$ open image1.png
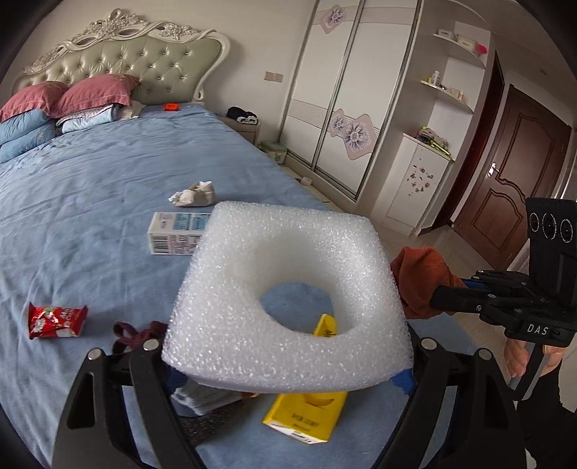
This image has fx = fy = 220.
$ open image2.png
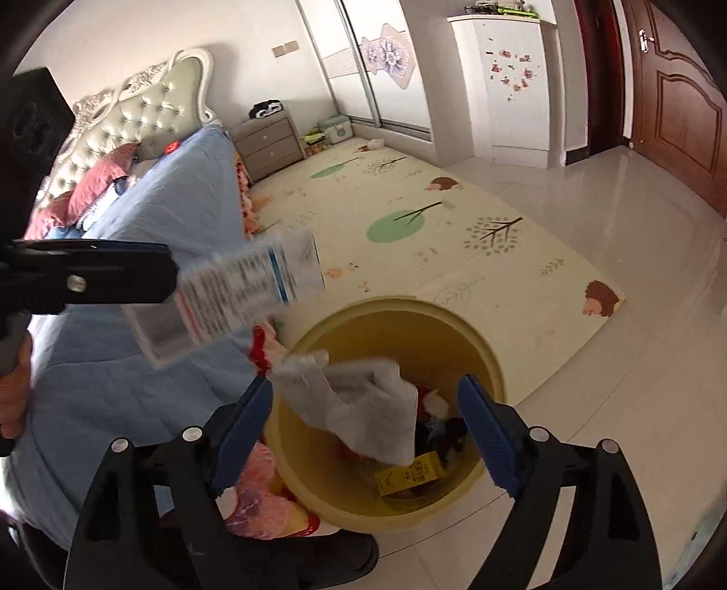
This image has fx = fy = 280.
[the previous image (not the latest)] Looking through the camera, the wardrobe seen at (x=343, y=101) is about 147.4 centimetres away.
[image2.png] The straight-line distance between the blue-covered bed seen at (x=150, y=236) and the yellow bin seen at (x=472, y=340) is 42.7 centimetres.
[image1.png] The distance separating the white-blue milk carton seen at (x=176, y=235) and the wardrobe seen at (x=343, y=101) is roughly 174.4 centimetres.
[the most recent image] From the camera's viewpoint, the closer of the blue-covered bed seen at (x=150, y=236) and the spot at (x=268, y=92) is the blue-covered bed seen at (x=150, y=236).
